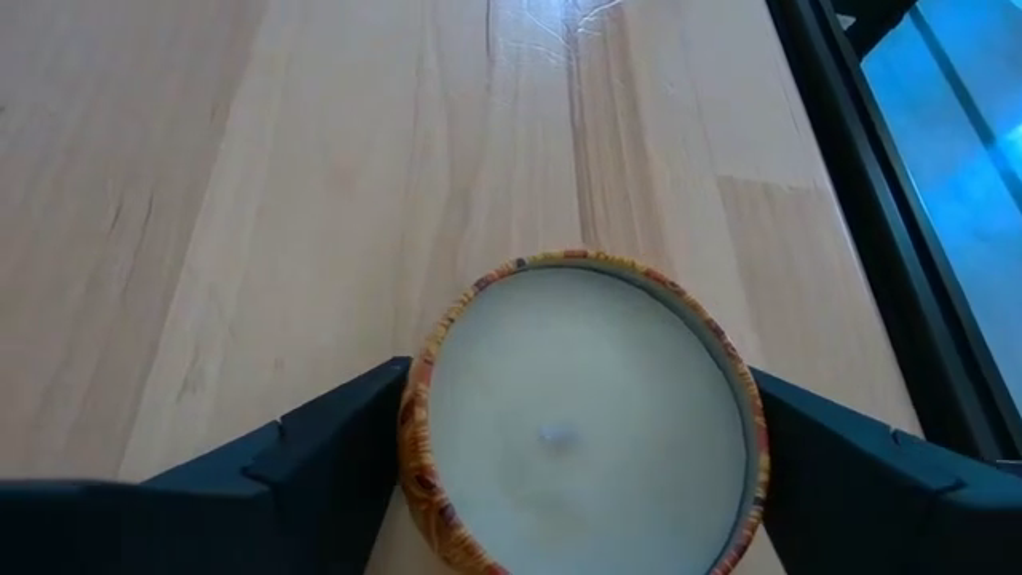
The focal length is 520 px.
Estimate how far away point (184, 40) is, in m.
0.131
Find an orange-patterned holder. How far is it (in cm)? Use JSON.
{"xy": [455, 545], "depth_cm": 7.0}
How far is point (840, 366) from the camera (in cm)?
13.3
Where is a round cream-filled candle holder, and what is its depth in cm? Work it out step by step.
Pixel: (583, 456)
Endpoints: (400, 410), (762, 412)
Span in the image = √((762 − 400)² + (412 − 410)²) = 362 px
Actual span ≈ 5.9 cm
Depth = focal length × actual span ÷ span in the image = 520 × 5.9 ÷ 362 = 8.5 cm
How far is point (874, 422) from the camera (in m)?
0.077
